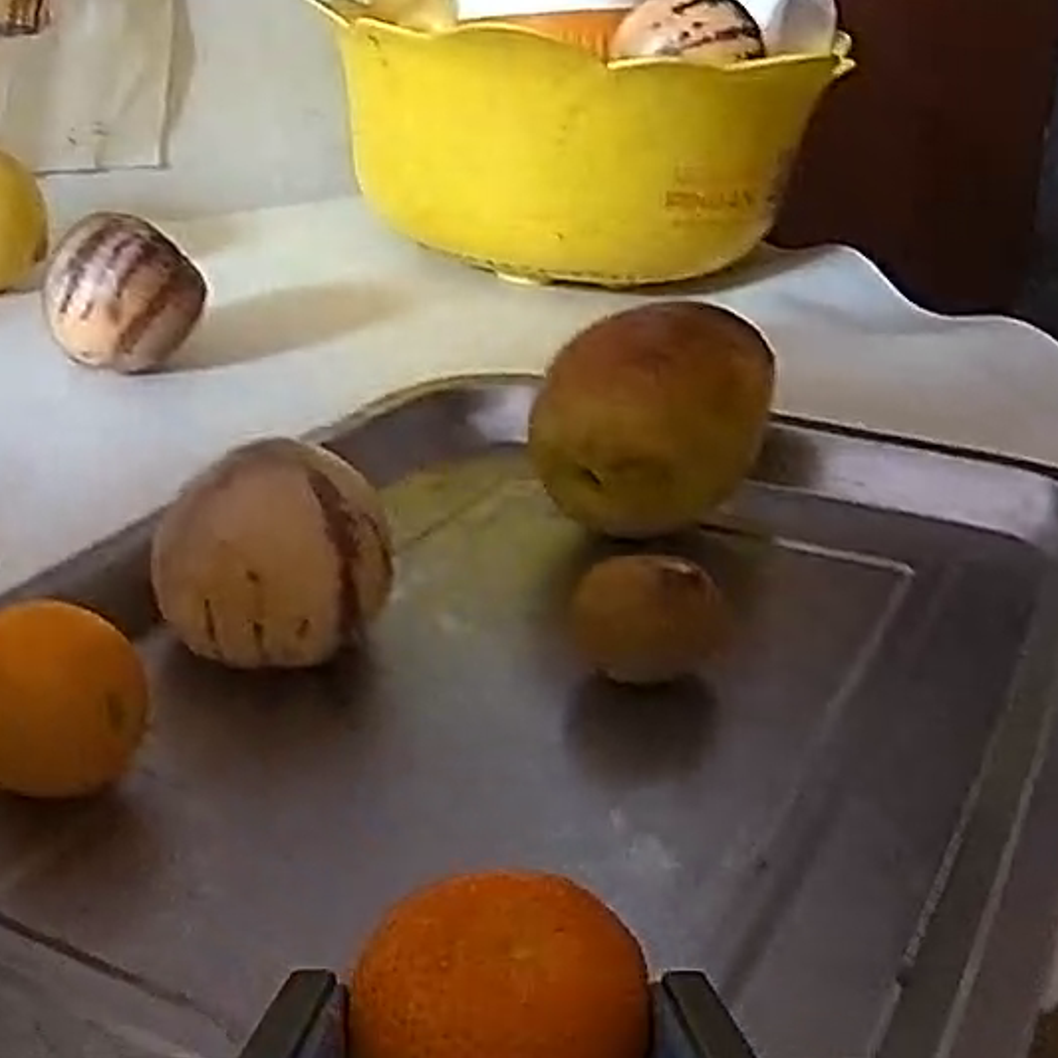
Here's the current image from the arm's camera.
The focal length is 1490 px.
Real dimensions only: which is smaller, the small brown fruit at (646, 610) or the striped pale fruit at (270, 550)?
The small brown fruit

Would you say the yellow bowl at (582, 147) is farther from the viewer than the striped pale fruit at (270, 550), or closer to the viewer?
Farther

In the wrist camera image, does the orange at (497, 1013) need to be moved right or left to be at the striped pale fruit at (270, 550)?
Left

If the robot picked up the green-brown fruit at (652, 417), which way would it have to carry it in the image to reach the orange at (497, 1013), down or up?
Down

Quick one: is the orange at (497, 1013) farther from the lens than the green-brown fruit at (652, 417), or closer?
Closer

Which direction, right or left, would a robot push the small brown fruit at (646, 610) to get it to the striped pale fruit at (270, 550)?
Left

